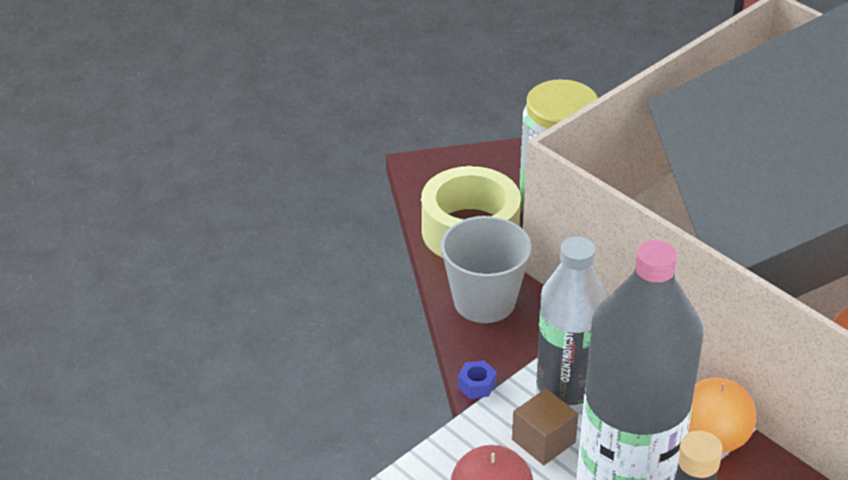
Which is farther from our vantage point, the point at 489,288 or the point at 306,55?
the point at 306,55

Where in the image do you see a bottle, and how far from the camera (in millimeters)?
(640, 374), 1127 millimeters

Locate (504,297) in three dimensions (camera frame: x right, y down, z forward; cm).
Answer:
(8.1, 5.8, 146.4)

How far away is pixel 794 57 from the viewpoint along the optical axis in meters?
1.443

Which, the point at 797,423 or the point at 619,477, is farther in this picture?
the point at 797,423

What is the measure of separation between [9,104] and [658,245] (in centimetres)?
224.3

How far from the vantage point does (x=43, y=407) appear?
2428 millimetres

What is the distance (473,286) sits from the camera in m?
1.445

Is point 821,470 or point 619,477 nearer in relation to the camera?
point 619,477

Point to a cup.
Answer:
(485,256)

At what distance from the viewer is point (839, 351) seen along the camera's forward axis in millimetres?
1247

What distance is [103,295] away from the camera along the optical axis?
103.53 inches

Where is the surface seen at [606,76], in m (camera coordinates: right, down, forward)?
(0.390, -0.350, 3.129)

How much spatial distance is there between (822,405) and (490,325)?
0.349 m

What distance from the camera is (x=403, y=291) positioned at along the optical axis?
103.58 inches

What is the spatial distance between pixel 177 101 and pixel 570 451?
189.7 centimetres

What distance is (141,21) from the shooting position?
330.5 centimetres

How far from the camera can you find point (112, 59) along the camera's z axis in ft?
10.473

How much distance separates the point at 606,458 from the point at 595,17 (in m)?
2.218
